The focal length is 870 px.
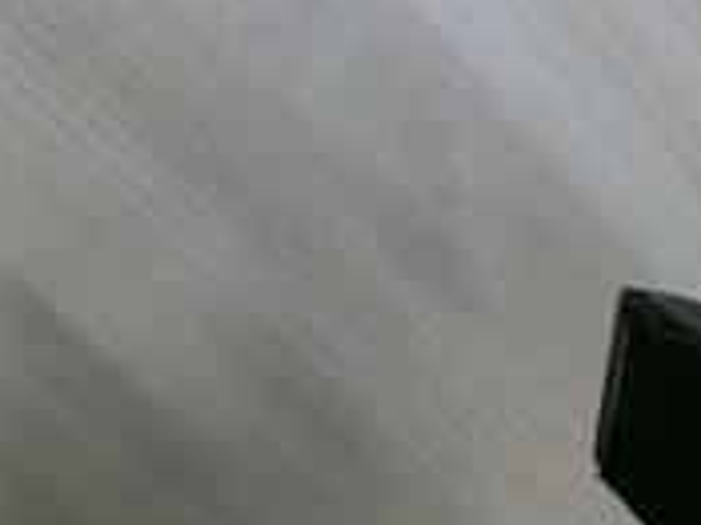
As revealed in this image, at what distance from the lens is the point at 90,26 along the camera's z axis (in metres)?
0.12

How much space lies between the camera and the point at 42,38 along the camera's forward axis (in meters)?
0.11

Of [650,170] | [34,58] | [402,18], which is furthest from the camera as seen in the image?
[650,170]

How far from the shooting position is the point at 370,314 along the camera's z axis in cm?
13.6

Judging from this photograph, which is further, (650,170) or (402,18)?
(650,170)

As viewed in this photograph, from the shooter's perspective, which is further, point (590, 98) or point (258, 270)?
point (590, 98)

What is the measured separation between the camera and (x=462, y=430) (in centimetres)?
14.4

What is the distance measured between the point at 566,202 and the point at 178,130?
0.215 feet

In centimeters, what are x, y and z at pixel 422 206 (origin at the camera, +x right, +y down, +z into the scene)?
(1.0, -0.9, 13.8)

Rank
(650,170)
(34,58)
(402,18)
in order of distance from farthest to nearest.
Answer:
(650,170), (402,18), (34,58)

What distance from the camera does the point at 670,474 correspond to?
0.276ft

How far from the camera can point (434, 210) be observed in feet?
0.46

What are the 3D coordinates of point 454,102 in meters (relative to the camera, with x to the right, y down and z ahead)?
(0.015, -0.025, 0.139)

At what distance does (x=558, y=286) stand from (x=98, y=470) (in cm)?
7.9

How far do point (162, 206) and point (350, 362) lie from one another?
0.04m

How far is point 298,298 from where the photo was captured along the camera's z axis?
130mm

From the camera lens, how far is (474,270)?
0.469 feet

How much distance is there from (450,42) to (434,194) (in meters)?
0.02

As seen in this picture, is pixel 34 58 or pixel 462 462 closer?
pixel 34 58

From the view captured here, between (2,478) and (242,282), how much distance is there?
1.72 inches

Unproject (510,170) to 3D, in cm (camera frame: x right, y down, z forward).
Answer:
(2.5, -1.5, 14.4)

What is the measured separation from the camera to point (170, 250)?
0.399ft

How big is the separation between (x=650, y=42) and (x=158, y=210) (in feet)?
0.29
